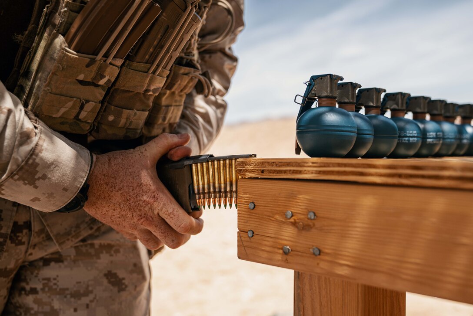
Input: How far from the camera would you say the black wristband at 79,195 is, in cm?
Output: 76.0 centimeters
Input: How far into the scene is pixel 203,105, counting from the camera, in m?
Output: 1.038 meters
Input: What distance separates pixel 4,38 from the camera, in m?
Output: 0.803 meters
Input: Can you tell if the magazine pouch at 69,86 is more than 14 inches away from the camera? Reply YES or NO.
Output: YES
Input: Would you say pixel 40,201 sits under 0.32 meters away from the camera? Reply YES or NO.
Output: NO
